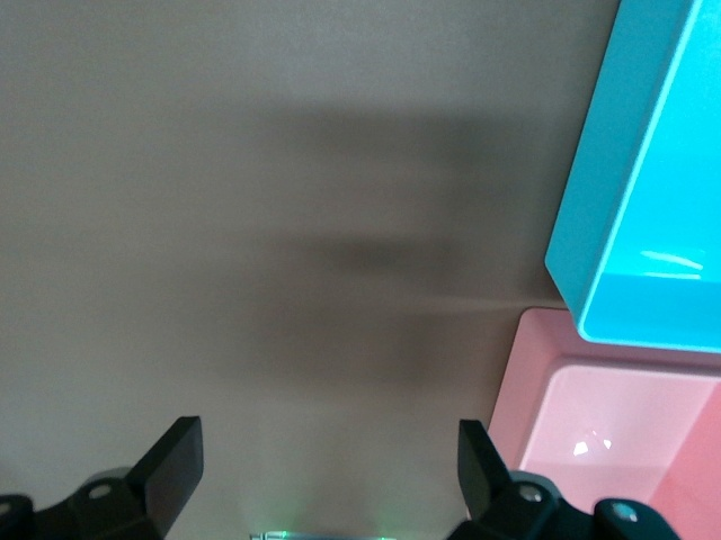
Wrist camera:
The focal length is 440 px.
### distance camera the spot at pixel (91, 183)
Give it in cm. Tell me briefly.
It's roughly 36.5 cm from the lens.

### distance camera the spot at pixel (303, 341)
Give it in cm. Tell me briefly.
It's roughly 43.3 cm from the lens.

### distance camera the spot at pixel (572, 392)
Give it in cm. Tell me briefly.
It's roughly 45.1 cm from the lens.

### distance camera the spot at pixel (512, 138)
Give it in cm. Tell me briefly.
It's roughly 34.4 cm from the lens.

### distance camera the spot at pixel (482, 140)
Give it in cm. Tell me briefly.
It's roughly 34.5 cm from the lens.

